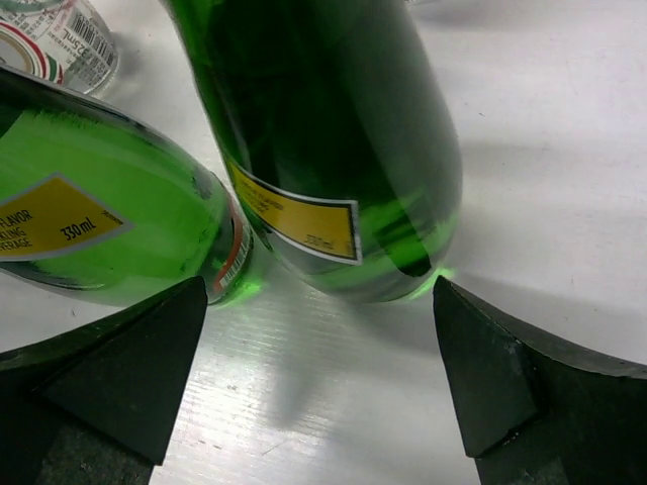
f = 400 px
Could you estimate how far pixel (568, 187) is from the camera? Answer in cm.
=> 18.1 centimetres
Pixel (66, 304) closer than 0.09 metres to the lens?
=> no
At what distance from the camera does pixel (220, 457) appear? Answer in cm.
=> 18.0 centimetres
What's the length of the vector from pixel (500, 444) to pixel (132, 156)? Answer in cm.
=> 12.3 centimetres
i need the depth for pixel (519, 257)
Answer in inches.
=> 7.0 inches
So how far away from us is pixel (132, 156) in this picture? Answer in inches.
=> 4.6 inches
